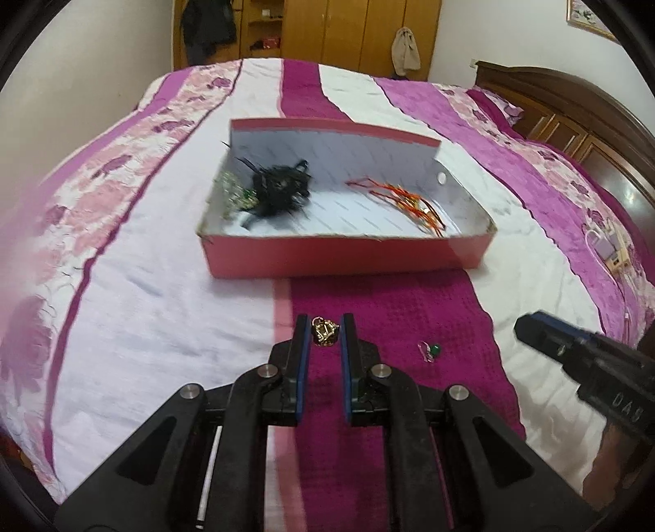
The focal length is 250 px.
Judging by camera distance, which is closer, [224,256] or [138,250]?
[224,256]

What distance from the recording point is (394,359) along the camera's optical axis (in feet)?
0.521

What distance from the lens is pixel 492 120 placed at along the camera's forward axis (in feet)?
3.280

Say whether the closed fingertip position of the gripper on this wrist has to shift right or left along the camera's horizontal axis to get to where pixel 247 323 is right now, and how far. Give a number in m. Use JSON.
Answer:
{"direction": "left", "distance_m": 0.053}

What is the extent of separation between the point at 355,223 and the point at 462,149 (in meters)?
0.473

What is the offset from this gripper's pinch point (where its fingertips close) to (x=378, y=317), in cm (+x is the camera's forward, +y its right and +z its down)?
(4.9, 4.0, 0.7)

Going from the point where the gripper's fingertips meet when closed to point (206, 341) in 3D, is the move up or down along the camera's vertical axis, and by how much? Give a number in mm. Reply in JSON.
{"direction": "down", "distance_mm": 20}

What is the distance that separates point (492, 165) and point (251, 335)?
25.15 inches

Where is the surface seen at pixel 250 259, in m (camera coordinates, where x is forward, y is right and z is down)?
(0.177, -0.052, -0.001)

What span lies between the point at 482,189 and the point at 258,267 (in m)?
0.403

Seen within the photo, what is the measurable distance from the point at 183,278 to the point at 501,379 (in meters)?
0.274

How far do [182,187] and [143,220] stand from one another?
0.230ft

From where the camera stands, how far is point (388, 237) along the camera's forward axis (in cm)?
17.5

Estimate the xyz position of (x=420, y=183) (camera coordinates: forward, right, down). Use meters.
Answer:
(0.330, 0.140, -0.112)

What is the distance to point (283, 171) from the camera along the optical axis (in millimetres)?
242

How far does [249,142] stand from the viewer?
255 mm

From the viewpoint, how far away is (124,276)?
173mm

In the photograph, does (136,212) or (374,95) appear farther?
(374,95)

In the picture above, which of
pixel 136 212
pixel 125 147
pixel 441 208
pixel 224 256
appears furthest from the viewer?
pixel 125 147

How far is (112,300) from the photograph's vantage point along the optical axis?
155mm

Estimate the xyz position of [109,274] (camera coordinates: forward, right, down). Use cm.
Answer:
(17.0, -19.8, 1.3)

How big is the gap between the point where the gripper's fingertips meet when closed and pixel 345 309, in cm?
5.4

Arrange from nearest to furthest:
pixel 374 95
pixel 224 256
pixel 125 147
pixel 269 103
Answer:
pixel 224 256, pixel 125 147, pixel 269 103, pixel 374 95

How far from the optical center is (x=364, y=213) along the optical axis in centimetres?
27.1

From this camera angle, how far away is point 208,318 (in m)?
0.164

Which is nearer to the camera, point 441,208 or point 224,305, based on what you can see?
point 224,305

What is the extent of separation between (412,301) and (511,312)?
11.6cm
